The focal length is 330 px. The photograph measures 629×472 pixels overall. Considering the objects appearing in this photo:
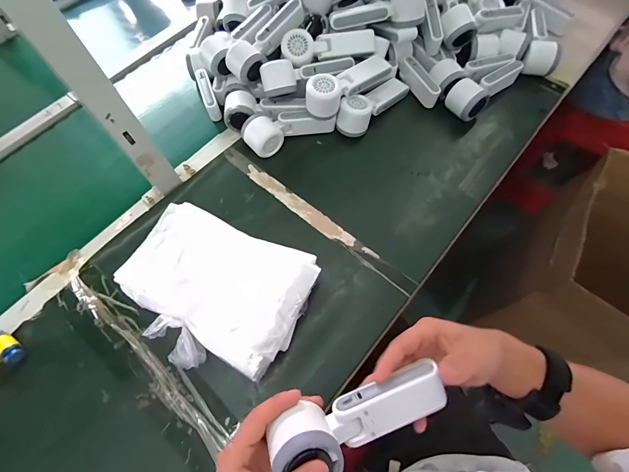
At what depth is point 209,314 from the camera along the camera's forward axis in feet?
1.427

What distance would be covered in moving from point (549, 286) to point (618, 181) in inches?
15.23

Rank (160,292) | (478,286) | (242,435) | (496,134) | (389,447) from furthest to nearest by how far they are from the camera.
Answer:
(478,286) → (496,134) → (389,447) → (160,292) → (242,435)

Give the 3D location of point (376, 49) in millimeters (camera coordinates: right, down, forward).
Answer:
(113, -342, 602)

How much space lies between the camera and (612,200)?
0.890 meters

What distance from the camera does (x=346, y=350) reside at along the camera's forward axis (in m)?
0.460

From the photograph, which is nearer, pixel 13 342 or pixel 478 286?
pixel 13 342

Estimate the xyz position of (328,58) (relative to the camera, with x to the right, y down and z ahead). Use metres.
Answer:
(0.025, -0.323, 0.598)

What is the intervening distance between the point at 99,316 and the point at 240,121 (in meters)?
0.384

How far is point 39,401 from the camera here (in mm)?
444

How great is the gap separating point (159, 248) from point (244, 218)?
0.143 meters

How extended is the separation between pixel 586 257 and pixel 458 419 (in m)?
0.827

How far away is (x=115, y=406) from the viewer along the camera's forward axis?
0.453m

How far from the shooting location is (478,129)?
610 mm

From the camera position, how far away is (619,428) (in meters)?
0.335

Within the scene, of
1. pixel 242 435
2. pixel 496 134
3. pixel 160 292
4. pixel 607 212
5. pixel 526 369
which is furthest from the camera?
pixel 607 212

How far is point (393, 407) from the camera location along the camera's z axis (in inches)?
11.92

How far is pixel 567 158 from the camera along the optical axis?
4.458 ft

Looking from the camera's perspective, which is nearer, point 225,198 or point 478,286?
point 225,198

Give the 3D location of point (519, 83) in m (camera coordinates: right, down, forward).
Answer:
(0.397, -0.297, 0.648)

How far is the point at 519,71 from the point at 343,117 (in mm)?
362

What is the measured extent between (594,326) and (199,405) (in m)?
0.730

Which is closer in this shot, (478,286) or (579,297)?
(579,297)
